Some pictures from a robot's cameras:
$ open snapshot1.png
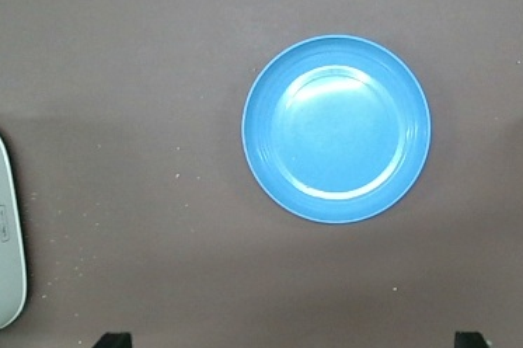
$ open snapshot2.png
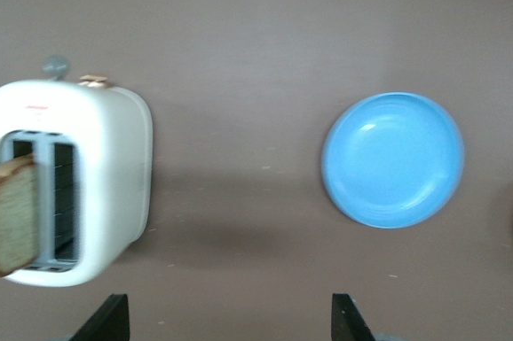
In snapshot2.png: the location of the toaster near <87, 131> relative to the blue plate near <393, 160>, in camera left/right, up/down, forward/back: 37.5 cm left, 2.4 cm up and 16.9 cm back
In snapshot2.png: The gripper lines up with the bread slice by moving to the left.
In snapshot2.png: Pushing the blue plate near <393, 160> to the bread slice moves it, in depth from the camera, closer
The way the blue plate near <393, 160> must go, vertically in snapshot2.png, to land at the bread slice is down.
